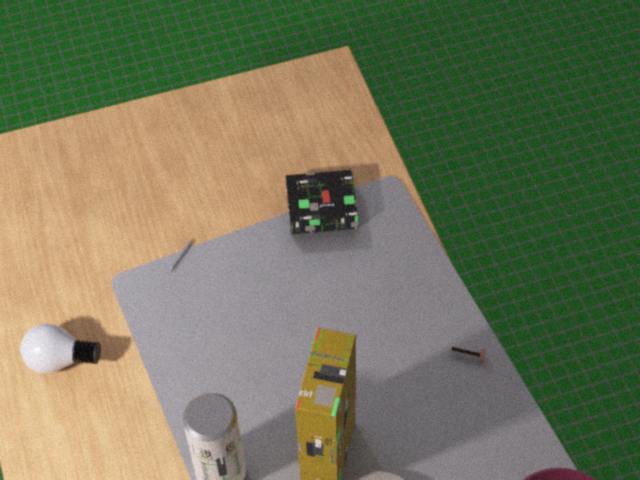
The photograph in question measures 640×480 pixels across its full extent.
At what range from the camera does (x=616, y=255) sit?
2.516 m

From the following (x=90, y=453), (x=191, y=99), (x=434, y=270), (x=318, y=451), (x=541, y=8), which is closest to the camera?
(x=318, y=451)

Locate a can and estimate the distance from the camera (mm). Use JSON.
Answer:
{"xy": [214, 438], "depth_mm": 1198}

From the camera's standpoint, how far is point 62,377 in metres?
1.391

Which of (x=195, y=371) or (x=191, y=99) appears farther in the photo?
(x=191, y=99)

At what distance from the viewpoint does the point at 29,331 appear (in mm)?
1370

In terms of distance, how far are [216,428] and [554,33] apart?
1.914 metres

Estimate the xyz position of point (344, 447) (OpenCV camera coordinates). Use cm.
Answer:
(2.5, 21.4, 128.1)

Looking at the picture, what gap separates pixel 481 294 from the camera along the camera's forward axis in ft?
8.099

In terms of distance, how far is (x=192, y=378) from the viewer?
1.386 meters

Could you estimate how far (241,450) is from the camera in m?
1.265

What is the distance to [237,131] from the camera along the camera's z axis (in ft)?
5.230

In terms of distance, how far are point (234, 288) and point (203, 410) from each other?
26.5 centimetres

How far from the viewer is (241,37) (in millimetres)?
2890

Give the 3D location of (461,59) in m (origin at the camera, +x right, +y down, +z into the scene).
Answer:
(0.324, -0.413, 2.836)

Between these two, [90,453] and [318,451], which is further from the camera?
[90,453]

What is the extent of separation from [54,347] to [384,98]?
1543 mm

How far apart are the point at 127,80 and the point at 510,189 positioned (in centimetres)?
90.1
